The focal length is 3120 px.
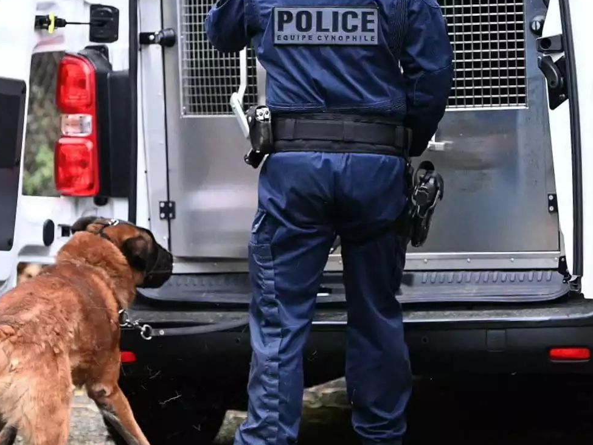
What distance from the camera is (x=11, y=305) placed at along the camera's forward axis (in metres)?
8.98

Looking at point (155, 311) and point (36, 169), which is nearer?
point (155, 311)

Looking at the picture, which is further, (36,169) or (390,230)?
(36,169)

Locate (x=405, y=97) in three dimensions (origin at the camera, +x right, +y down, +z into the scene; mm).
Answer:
(321, -368, 9182)

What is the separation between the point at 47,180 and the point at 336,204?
956 cm

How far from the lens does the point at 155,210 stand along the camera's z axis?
35.3 ft

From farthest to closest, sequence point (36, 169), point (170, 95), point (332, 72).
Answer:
point (36, 169), point (170, 95), point (332, 72)

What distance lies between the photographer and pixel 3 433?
31.8ft

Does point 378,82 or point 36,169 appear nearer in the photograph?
point 378,82

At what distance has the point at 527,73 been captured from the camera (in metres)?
10.2

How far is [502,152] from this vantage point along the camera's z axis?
33.9 feet

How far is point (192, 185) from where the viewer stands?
1080 centimetres

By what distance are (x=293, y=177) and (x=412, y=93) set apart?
0.47 meters

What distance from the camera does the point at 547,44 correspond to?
8974mm

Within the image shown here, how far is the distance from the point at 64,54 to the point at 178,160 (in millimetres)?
610

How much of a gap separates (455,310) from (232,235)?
1423mm

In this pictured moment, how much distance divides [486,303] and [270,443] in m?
0.87

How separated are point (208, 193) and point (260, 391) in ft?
6.03

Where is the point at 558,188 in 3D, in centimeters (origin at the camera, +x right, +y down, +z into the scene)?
(77, -10, 913)

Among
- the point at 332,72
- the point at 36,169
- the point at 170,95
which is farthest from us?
the point at 36,169

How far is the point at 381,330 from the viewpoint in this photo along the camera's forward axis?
30.3 ft

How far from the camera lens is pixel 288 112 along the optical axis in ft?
29.6

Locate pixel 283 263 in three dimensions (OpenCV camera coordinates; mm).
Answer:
(-37, 120, 9089)
